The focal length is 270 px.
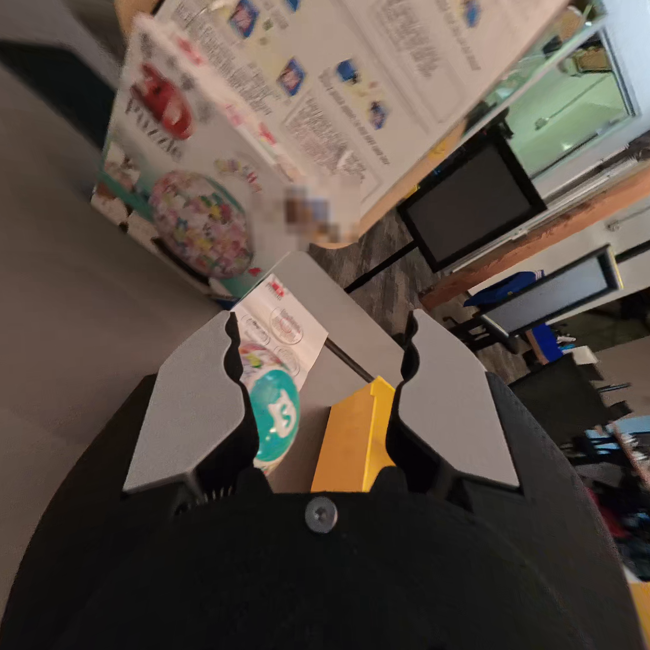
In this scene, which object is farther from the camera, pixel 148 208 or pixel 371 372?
pixel 371 372

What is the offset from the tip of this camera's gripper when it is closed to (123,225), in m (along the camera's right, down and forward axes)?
(-0.232, -0.109, 0.172)

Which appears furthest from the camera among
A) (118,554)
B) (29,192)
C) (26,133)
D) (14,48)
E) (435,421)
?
(14,48)

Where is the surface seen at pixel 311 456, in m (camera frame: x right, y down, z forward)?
(-0.018, 0.176, 0.365)

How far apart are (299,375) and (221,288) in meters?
0.167

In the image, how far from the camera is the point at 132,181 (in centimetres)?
27.7

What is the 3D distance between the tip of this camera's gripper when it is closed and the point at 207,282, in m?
0.254

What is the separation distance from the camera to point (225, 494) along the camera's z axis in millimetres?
72

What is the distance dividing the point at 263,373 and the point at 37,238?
0.260m

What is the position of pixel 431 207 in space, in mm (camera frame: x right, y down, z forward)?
(320, -354, 823)

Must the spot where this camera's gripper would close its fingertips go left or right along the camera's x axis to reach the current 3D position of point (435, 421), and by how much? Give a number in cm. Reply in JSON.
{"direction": "right", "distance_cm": 3.0}

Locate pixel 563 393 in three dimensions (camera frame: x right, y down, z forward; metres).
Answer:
(0.931, 0.266, 1.065)

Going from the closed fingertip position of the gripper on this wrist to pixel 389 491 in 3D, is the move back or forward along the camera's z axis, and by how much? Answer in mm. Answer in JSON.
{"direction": "back", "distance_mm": 89}

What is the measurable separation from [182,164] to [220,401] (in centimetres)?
26.7

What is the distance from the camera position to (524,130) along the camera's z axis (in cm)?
372.9

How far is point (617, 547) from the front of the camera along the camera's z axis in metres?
3.856

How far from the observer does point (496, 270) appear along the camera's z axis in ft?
8.762

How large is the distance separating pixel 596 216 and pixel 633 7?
1.793 metres

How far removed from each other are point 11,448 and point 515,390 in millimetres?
1313

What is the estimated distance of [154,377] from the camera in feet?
0.288

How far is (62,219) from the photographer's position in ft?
0.920

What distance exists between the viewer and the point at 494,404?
77mm

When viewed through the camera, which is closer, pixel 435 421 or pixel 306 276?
pixel 435 421

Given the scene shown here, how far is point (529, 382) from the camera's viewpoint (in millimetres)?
1045

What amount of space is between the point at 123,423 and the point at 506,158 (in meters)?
0.921

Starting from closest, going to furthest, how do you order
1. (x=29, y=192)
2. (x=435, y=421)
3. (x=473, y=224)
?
(x=435, y=421)
(x=29, y=192)
(x=473, y=224)
